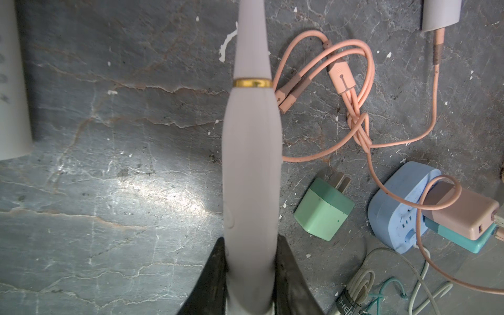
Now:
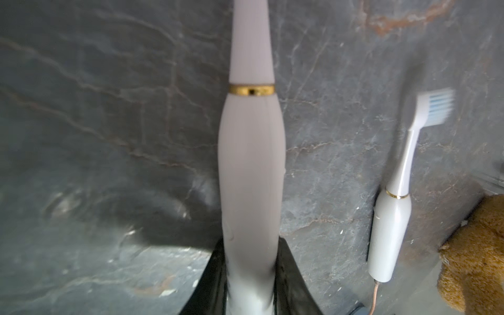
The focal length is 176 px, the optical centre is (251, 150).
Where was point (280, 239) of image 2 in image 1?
on the gripper
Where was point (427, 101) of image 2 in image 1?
out of view
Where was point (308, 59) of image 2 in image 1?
out of view
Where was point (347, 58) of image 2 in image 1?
out of view
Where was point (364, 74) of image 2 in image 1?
out of view
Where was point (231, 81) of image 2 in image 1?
moved
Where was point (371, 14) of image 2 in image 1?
out of view
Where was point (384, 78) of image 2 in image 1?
out of view
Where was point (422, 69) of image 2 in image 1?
out of view
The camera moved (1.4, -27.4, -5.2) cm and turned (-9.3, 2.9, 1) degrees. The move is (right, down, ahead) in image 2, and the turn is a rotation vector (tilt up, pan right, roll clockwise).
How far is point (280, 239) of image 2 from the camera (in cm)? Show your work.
Match in image 1: it moves with the camera, so can't triangulate
Estimated depth ≈ 9.3 cm
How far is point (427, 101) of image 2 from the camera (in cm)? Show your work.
Match in image 1: out of view, so can't triangulate
Estimated depth ≈ 10.2 cm
